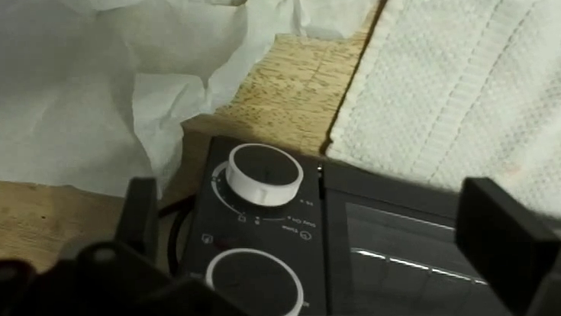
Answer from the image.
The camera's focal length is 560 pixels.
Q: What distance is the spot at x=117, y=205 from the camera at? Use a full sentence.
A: From the viewpoint of this photo, the spot at x=117, y=205 is 41.1 cm away.
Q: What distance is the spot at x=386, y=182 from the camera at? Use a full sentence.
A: From the viewpoint of this photo, the spot at x=386, y=182 is 36.8 cm away.
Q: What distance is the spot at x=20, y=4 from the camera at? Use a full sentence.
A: From the viewpoint of this photo, the spot at x=20, y=4 is 30.5 cm away.
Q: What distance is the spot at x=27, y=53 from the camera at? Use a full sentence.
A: From the viewpoint of this photo, the spot at x=27, y=53 is 33.8 cm away.
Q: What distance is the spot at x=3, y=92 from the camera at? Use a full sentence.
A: From the viewpoint of this photo, the spot at x=3, y=92 is 35.7 cm away.
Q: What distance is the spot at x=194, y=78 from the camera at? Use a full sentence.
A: From the viewpoint of this photo, the spot at x=194, y=78 is 30.2 cm away.
